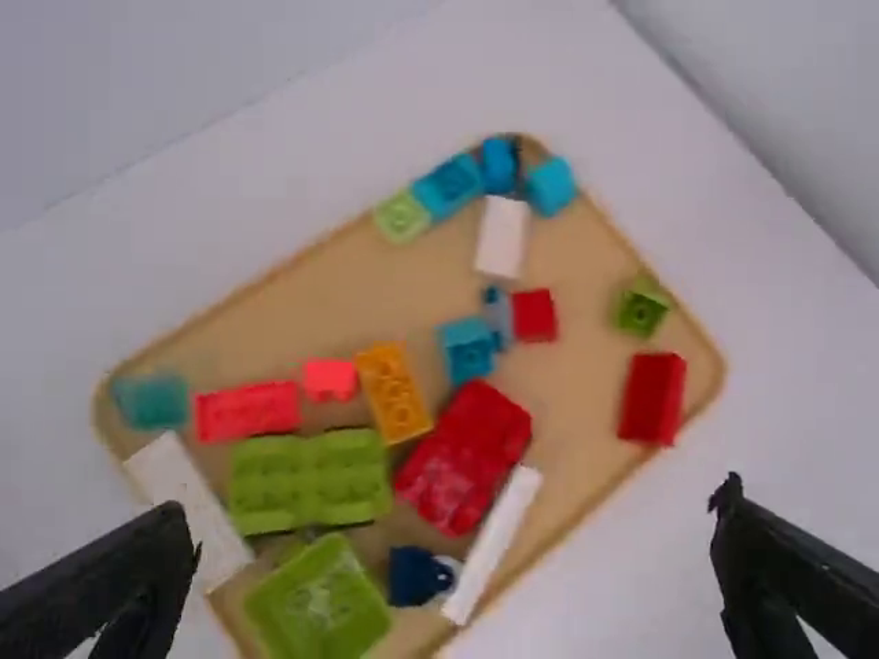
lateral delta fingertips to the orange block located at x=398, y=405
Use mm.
Close to 34mm left.
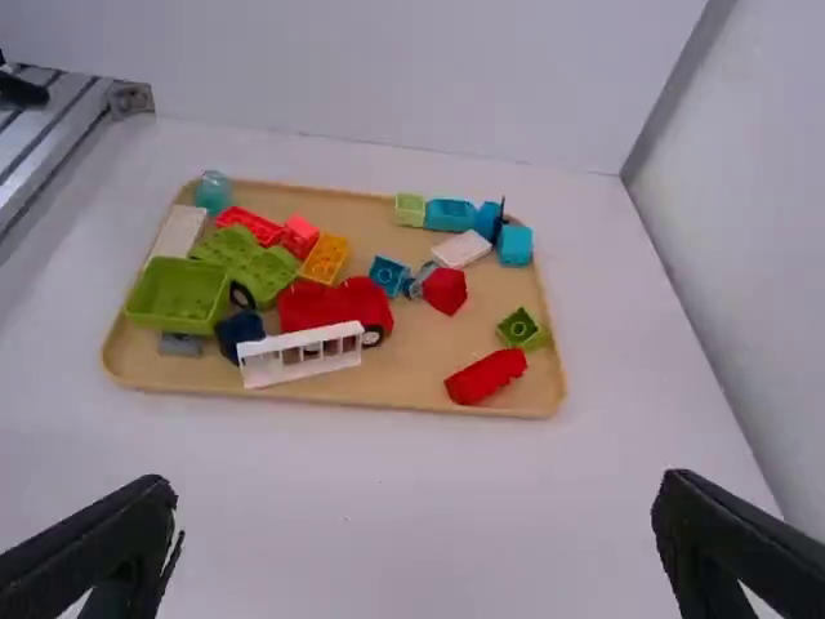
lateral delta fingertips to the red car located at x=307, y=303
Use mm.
Close to 92mm left.
